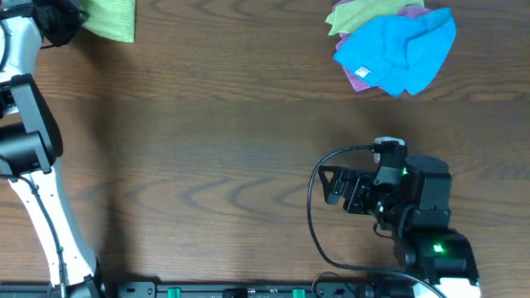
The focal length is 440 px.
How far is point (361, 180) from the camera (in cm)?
68.3
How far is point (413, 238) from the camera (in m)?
0.559
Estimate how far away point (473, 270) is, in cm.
52.8
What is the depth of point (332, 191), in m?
0.703
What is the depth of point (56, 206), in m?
0.632
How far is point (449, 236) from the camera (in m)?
0.557
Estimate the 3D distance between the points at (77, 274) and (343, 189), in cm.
43.6
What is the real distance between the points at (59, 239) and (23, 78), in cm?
24.0
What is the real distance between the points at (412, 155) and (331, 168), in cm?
14.0
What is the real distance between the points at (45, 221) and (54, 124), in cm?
14.0
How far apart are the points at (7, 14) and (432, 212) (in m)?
0.717
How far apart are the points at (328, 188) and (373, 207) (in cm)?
8.4
